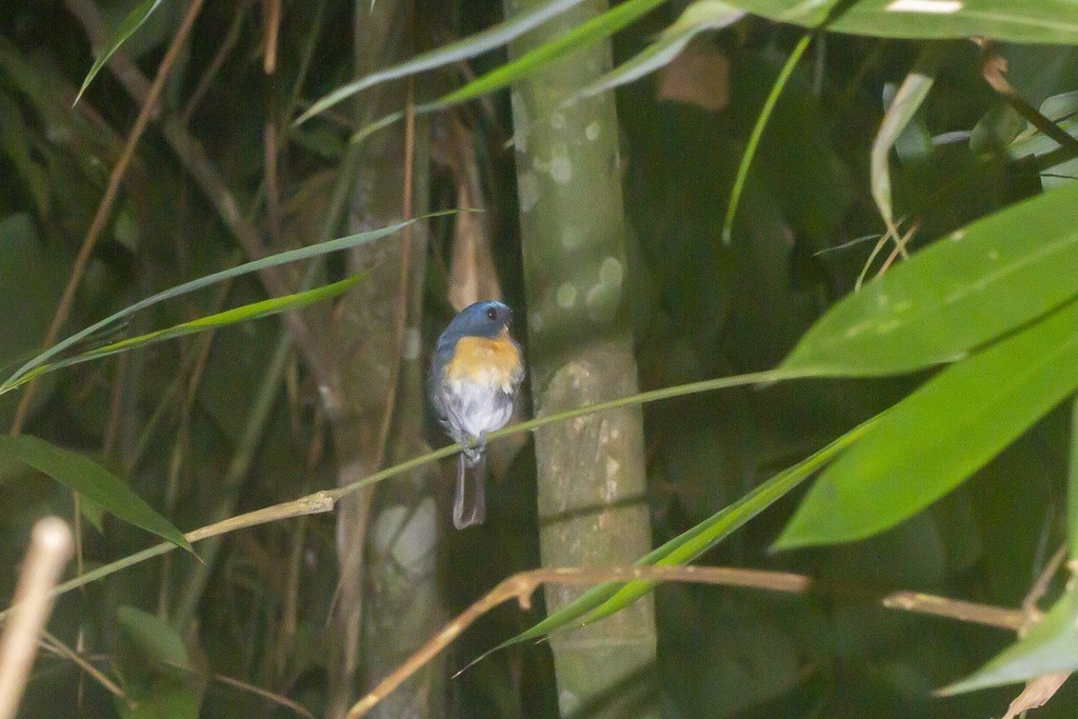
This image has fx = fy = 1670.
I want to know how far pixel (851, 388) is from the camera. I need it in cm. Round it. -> It's 93 cm away.
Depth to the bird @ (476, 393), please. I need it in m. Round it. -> Around 0.99 m.
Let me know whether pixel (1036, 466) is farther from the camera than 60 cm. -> yep
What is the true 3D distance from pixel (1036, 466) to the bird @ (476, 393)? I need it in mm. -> Around 341 mm, point to point.
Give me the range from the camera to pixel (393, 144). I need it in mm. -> 903 mm, roughly.
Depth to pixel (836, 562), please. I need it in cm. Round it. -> 93 cm.
